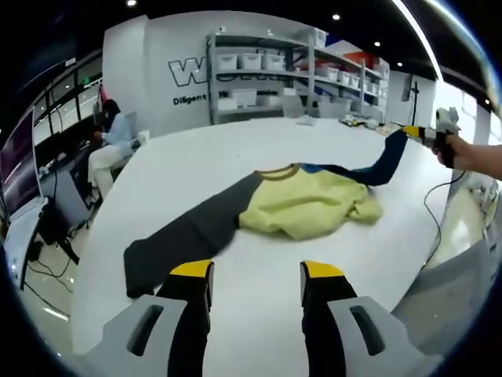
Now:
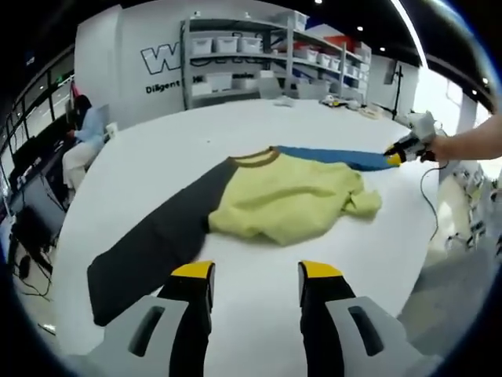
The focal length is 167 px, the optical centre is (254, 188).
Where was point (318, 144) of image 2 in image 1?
[334, 162]
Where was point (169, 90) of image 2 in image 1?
[196, 103]
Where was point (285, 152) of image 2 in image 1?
[303, 168]
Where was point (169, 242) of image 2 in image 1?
[204, 233]
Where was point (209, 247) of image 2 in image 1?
[237, 239]
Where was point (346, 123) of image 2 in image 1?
[362, 142]
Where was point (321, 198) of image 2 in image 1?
[331, 206]
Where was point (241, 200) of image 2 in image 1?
[265, 205]
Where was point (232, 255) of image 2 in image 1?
[256, 246]
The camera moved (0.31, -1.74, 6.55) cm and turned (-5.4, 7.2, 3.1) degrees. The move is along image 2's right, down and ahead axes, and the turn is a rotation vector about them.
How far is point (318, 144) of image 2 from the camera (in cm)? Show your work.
In image 1: (334, 162)
Lens distortion: too large to triangulate
Estimated depth: about 48.0 cm
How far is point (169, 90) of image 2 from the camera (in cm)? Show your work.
In image 1: (196, 103)
Lens distortion: too large to triangulate
Estimated depth: about 195.3 cm
